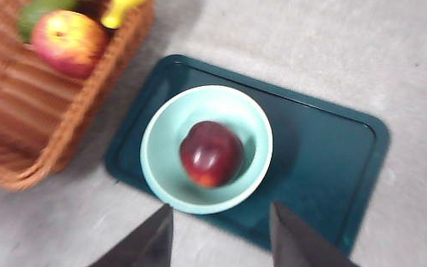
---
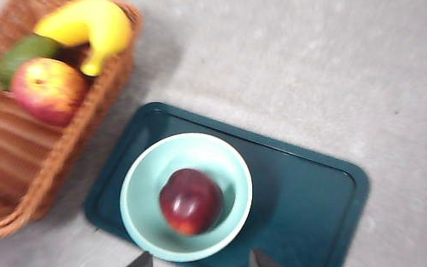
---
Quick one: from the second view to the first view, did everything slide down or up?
Up.

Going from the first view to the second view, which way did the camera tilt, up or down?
Up.

